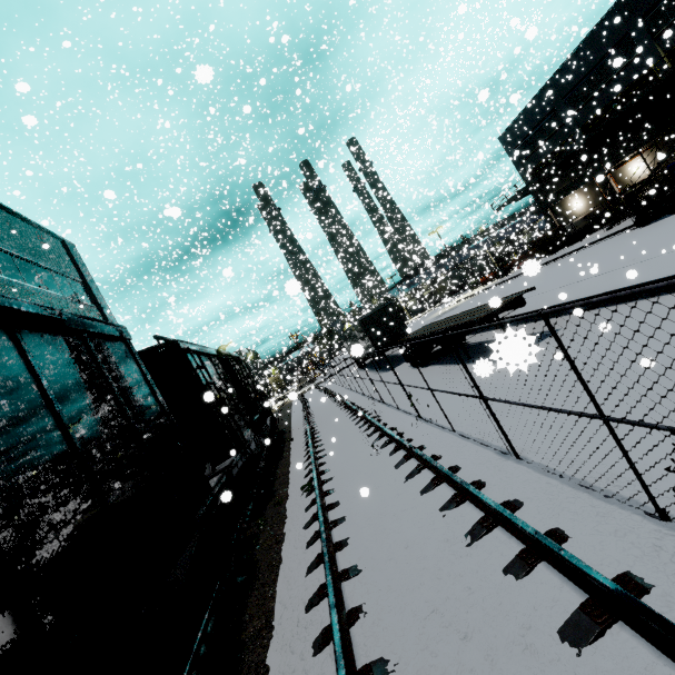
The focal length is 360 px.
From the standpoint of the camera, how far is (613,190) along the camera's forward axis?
33.9 metres

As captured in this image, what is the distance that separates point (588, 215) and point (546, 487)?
1590 inches

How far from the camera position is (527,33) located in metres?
5.26

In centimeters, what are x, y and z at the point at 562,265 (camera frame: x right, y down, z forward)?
(1598, -512, 2504)

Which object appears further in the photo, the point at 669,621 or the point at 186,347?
the point at 186,347

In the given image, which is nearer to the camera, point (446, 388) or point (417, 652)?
point (417, 652)

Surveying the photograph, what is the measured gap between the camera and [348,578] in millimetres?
4467

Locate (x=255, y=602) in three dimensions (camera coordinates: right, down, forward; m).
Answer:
(-1.21, 3.92, 5.32)

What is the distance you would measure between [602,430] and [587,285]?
10489mm

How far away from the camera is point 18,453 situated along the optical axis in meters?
3.15

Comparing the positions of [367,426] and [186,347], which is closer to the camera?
[186,347]

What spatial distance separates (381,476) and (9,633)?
18.3 feet

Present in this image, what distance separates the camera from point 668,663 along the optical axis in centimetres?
210

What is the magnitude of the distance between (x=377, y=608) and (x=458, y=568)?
952 millimetres

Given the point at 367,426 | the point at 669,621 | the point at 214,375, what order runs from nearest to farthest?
the point at 669,621, the point at 367,426, the point at 214,375

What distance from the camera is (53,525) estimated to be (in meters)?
3.10

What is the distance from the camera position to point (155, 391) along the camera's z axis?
6446mm

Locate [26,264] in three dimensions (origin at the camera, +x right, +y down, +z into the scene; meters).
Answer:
(-13.18, -3.11, 15.22)

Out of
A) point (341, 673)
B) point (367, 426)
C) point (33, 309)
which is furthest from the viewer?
point (367, 426)

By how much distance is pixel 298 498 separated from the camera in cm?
852

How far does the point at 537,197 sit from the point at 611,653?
161 ft

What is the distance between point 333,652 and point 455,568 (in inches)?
57.4

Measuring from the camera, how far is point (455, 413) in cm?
839
